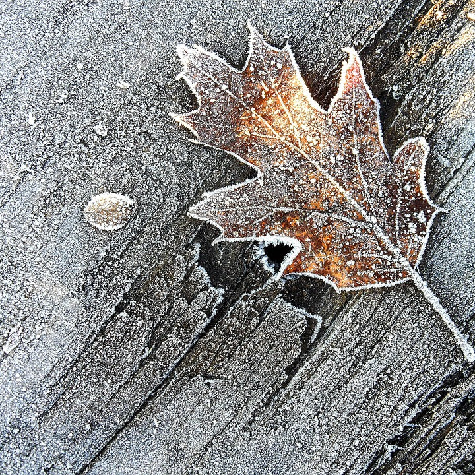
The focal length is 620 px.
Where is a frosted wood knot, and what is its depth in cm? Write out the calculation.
Pixel: (109, 211)
Edges: (84, 215), (134, 207)
Size in pixels = √((134 − 84)² + (215 − 207)²) = 51 px
True size ≈ 1.8 cm
Depth = focal length × true size / size in pixels = 620 × 1.8 / 51 = 21.9 cm
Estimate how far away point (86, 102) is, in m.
0.217
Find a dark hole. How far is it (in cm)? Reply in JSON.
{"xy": [276, 254], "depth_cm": 21.9}
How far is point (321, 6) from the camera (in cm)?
21.6
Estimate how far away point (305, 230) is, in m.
0.210
